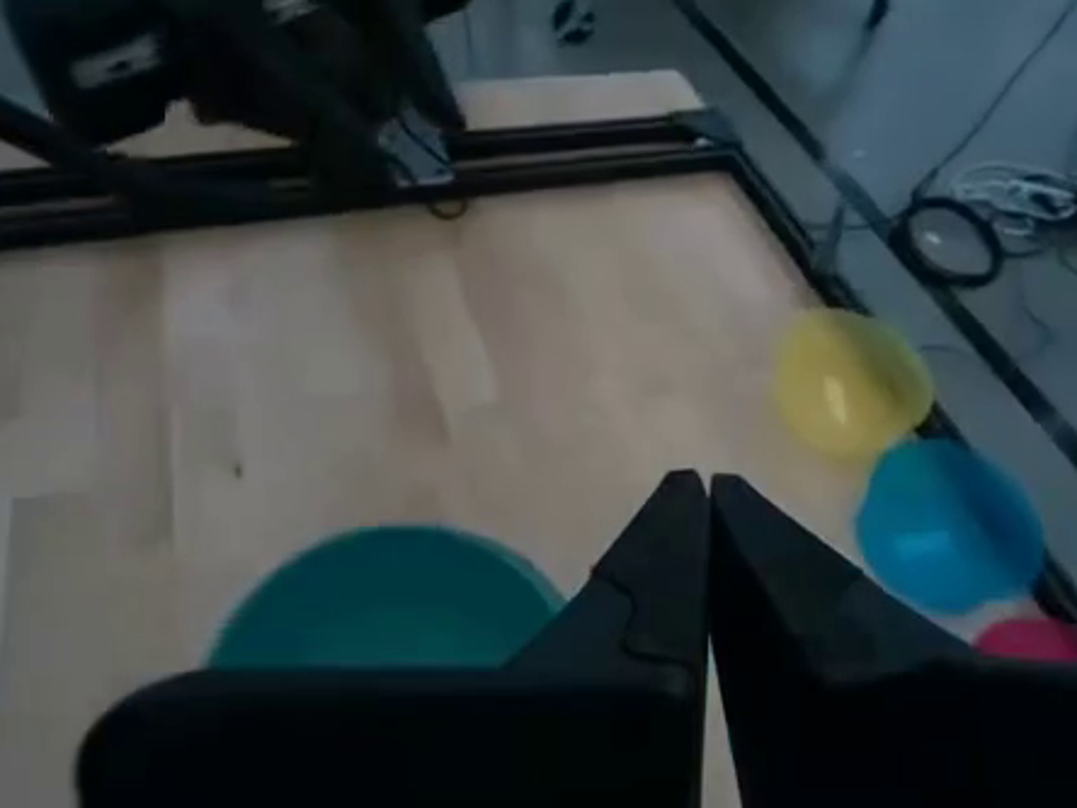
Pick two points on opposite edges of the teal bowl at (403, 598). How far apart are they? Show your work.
True size ~ 12.6 cm
Edge pixels: (248, 598), (558, 595)
Size in the image = sqrt((558 - 248)**2 + (598 - 595)**2) = 310 px
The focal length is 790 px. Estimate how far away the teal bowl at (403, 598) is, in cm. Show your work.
Distance = focal length * true size / size in the image = 790 * 12.6 / 310 = 32.1 cm
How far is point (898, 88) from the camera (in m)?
2.740
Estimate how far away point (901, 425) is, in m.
0.577
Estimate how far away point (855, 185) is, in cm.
229.1
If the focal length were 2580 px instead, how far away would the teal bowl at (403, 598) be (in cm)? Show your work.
Distance = focal length * true size / size in the image = 2580 * 12.6 / 310 = 104.9 cm
